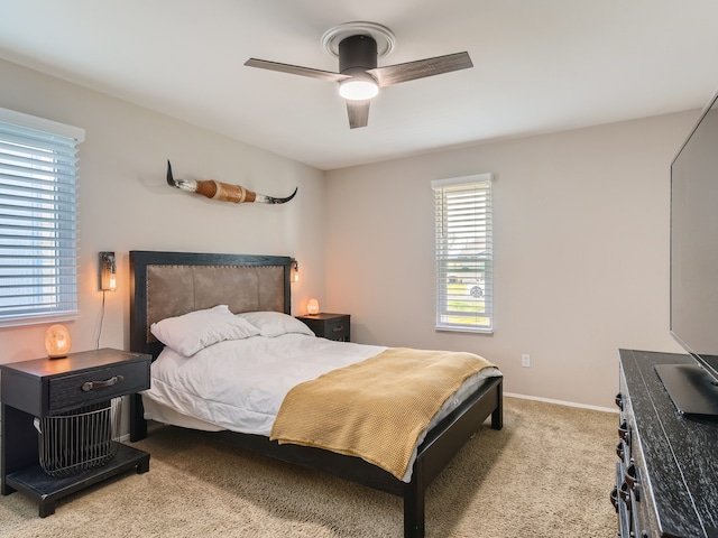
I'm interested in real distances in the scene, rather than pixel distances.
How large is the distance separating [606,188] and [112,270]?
13.4ft

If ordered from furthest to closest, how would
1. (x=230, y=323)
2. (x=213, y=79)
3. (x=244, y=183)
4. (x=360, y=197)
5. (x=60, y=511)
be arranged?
(x=360, y=197)
(x=244, y=183)
(x=230, y=323)
(x=213, y=79)
(x=60, y=511)

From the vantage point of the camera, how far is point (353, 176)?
502 cm

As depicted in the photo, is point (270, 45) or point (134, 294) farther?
point (134, 294)

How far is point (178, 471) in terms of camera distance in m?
2.64

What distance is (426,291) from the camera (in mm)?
4527

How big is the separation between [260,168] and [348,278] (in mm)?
1668

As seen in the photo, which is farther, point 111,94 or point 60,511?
point 111,94

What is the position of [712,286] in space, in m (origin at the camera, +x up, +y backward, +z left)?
(-0.05, -1.25, -1.08)

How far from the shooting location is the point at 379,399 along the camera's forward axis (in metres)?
2.13

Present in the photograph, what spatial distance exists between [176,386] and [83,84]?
7.12 ft

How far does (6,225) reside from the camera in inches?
97.1

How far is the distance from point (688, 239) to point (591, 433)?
2.12 meters

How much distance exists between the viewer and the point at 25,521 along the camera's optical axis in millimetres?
2102

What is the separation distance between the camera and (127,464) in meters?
2.52

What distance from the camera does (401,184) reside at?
4.69m

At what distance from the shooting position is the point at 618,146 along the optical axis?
3.56m

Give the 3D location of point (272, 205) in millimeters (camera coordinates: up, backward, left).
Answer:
(685, -4430, 939)

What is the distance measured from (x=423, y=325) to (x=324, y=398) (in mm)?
2499

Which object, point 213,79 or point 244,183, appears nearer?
point 213,79

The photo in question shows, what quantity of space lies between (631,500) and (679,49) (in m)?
2.51

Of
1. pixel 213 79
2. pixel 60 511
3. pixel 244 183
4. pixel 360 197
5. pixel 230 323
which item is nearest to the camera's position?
pixel 60 511

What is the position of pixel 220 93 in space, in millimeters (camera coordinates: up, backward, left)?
(1266, -2957, 999)
